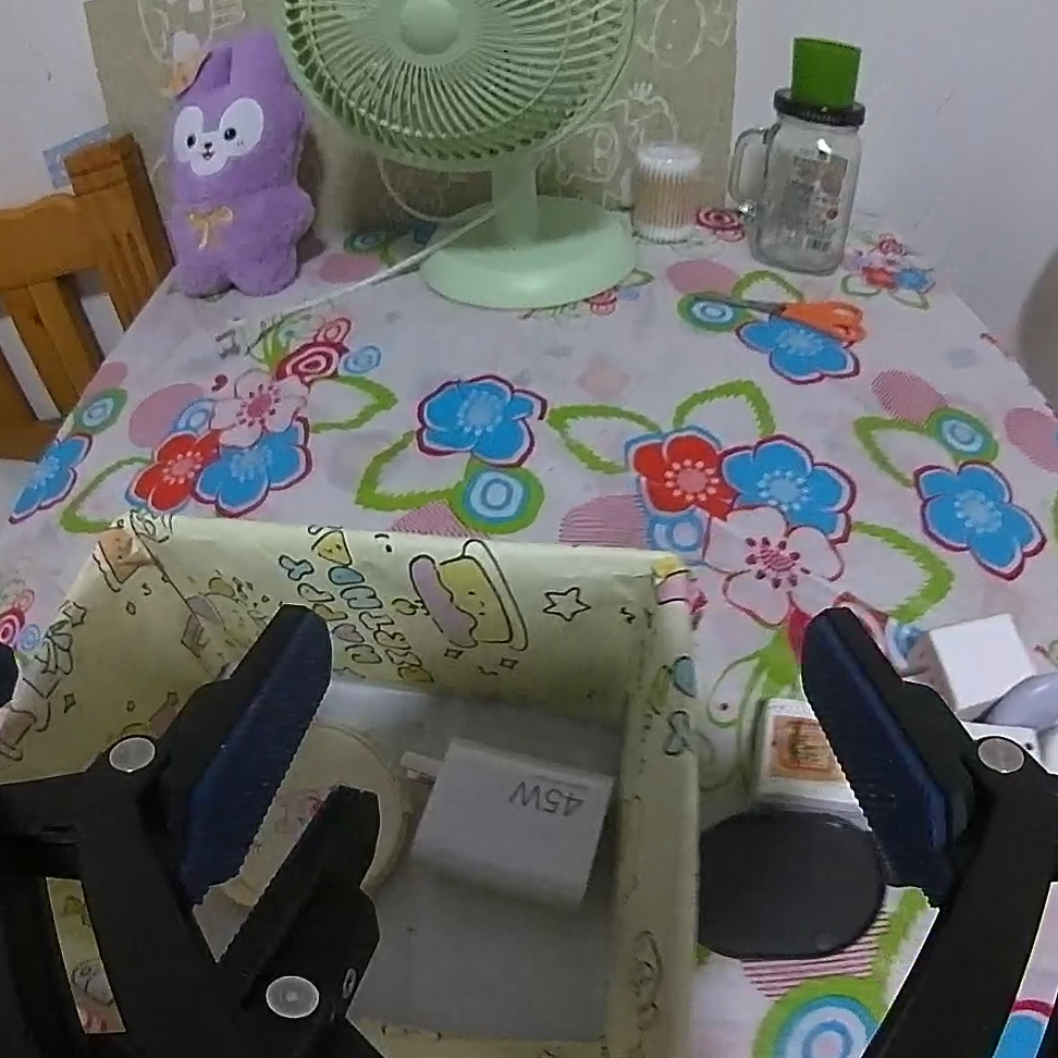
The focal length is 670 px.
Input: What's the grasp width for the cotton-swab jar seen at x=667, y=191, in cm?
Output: Roughly 6cm.
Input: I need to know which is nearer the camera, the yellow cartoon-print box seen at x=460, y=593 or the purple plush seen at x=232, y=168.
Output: The yellow cartoon-print box.
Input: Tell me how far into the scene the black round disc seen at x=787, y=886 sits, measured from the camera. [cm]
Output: About 17cm from the camera.
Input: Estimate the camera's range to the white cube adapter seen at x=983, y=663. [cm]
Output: Maybe 22cm.
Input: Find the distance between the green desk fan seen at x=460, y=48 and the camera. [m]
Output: It's about 0.31m away.
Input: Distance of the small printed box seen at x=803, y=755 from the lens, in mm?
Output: It's roughly 206mm from the lens.
